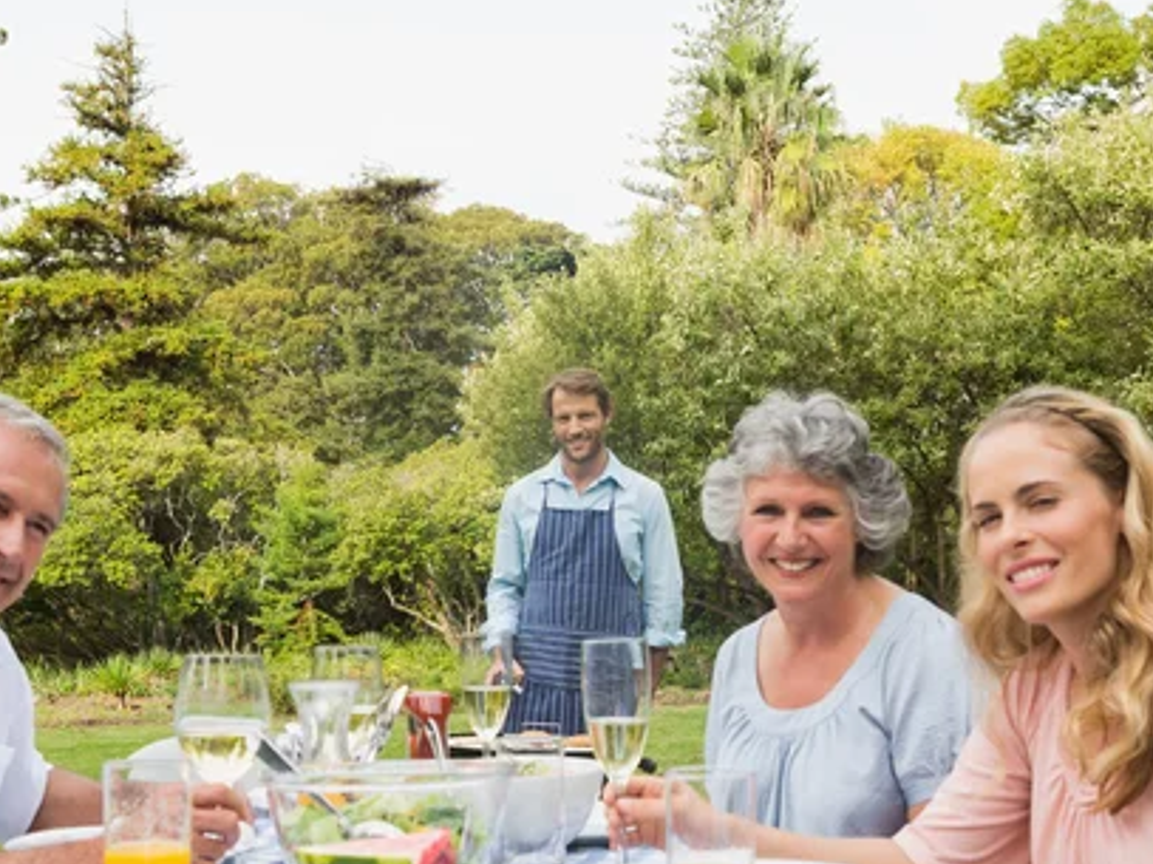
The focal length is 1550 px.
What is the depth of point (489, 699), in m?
2.887
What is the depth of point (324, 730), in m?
2.650
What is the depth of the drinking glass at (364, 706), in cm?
276.2
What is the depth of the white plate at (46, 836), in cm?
256.8
